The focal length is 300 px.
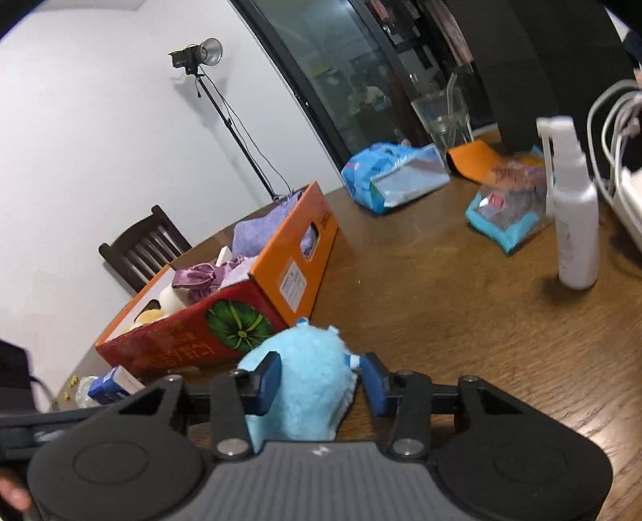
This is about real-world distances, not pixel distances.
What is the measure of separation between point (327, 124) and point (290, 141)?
0.821 feet

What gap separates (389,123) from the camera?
1.644m

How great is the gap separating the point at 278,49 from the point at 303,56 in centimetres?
16.4

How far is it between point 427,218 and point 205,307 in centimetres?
22.3

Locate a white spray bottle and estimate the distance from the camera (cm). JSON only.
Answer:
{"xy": [573, 225], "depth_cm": 10.7}

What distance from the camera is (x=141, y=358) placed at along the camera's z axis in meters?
0.288

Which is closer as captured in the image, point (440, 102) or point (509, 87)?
point (509, 87)

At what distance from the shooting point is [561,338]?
0.371 feet

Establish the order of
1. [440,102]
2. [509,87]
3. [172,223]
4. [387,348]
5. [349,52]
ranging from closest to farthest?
[387,348], [509,87], [440,102], [172,223], [349,52]

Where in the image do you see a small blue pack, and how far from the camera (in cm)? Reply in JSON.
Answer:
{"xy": [112, 387], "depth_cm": 24.2}

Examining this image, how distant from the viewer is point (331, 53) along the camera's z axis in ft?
4.529

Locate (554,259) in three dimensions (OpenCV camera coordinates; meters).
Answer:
(0.151, -0.020, 0.150)

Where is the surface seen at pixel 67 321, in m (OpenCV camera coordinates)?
(-0.809, 0.100, 0.686)

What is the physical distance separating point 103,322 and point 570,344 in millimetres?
1122

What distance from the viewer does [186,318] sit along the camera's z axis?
219 mm

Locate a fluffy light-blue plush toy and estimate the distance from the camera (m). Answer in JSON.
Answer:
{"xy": [305, 353], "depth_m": 0.138}

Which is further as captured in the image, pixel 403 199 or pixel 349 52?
pixel 349 52

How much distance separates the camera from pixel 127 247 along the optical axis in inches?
36.29

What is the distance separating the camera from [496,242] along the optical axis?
7.79 inches

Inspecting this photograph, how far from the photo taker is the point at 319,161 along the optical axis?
171.1 cm

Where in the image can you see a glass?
[441, 116]

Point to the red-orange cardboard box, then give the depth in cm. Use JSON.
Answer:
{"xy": [176, 353], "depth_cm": 26.1}
